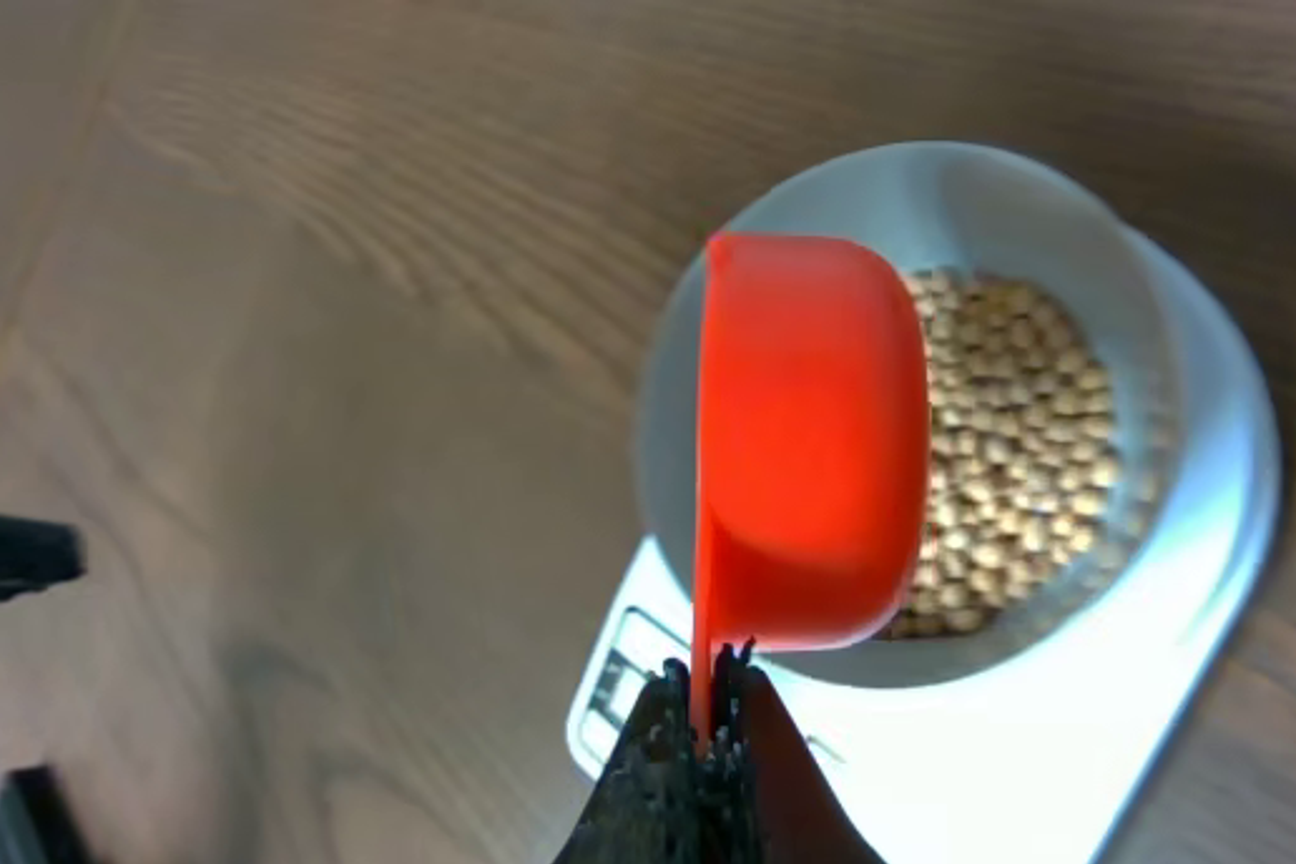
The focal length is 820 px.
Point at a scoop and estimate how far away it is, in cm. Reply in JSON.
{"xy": [810, 400], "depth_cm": 9.8}
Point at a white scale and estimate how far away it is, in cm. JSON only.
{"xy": [983, 764], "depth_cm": 20.5}
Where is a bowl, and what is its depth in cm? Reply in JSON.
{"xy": [950, 204], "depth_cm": 18.6}
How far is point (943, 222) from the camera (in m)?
0.194
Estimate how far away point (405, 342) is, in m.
0.400
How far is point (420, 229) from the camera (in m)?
0.410
